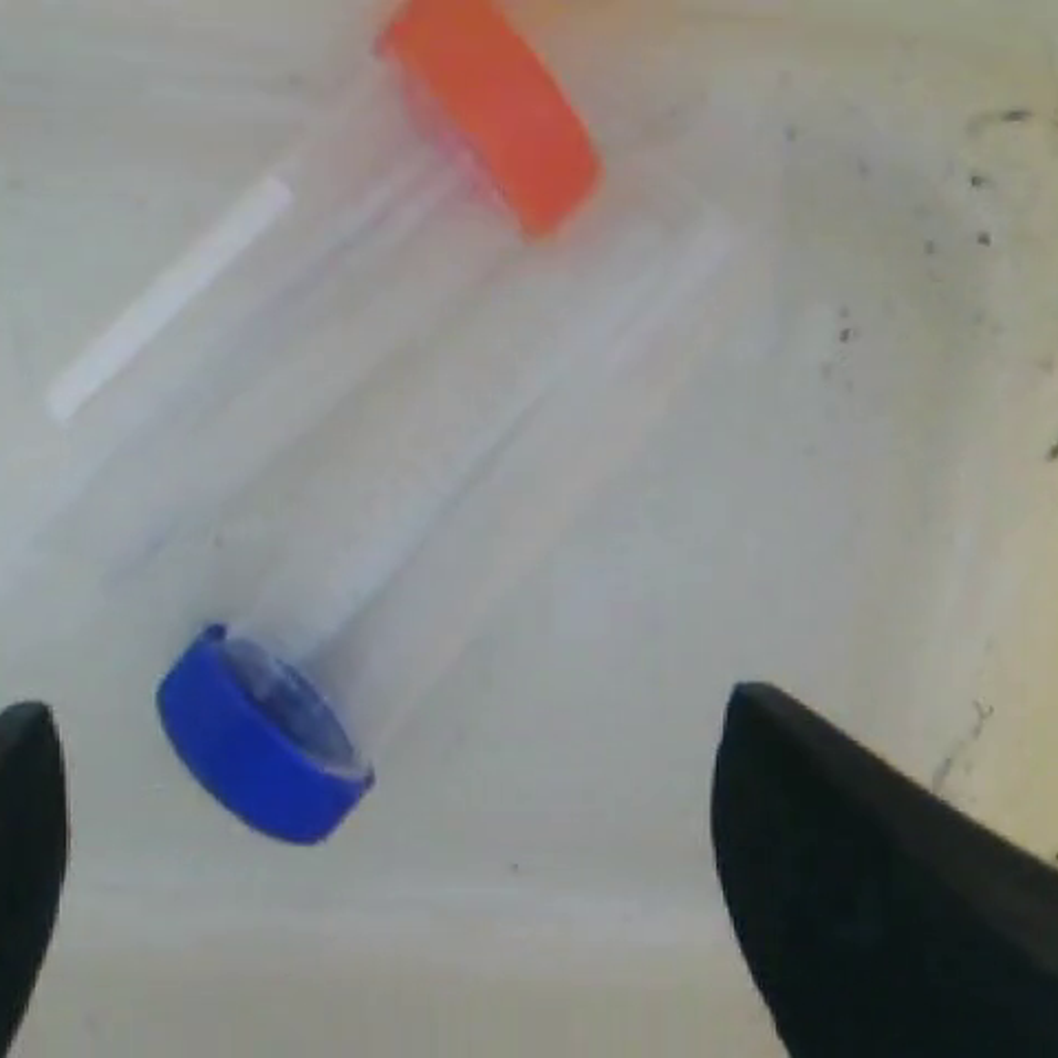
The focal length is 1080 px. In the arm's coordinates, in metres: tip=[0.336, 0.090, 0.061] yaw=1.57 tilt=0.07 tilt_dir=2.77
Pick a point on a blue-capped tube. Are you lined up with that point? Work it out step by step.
Blue-capped tube: at (419, 574)
Going straight down, the gripper lands at: (375, 577)
Offset right in the picture ≈ 0.007 m
Offset up in the picture ≈ 0.001 m
Picture right, in the arm's axes = (cos(yaw), sin(yaw)) = (cos(1.57), sin(1.57)) = (0.001, 1.000)
Picture up, in the arm's axes = (-sin(yaw), cos(yaw)) = (-1.000, 0.001)
Move = offset right * picture right + offset up * picture up = 0.007 * (0.001, 1.000) + 0.001 * (-1.000, 0.001) = (-0.001, 0.007) m
Goal = tip + move = (0.336, 0.090) + (-0.001, 0.007) = (0.335, 0.097) m
Length of the move = sqrt((-0.001)^2 + 0.007^2) = 0.007 m
Lined up (within 0.02 m)? 0.007 < 0.02, so yes
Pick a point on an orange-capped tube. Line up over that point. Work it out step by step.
Orange-capped tube: at (351, 243)
Going straight down, the gripper lands at: (375, 577)
Offset right in the picture ≈ -0.005 m
Offset up in the picture ≈ 0.053 m
Picture right, in the arm's axes = (cos(yaw), sin(yaw)) = (cos(1.57), sin(1.57)) = (0.001, 1.000)
Picture up, in the arm's axes = (-sin(yaw), cos(yaw)) = (-1.000, 0.001)
Move = offset right * picture right + offset up * picture up = -0.005 * (0.001, 1.000) + 0.053 * (-1.000, 0.001) = (-0.053, -0.005) m
Goal = tip + move = (0.336, 0.090) + (-0.053, -0.005) = (0.283, 0.085) m
Length of the move = sqrt((-0.053)^2 + (-0.005)^2) = 0.053 m
Lined up before moving (within 0.02 m)? 0.053 >= 0.02, so no
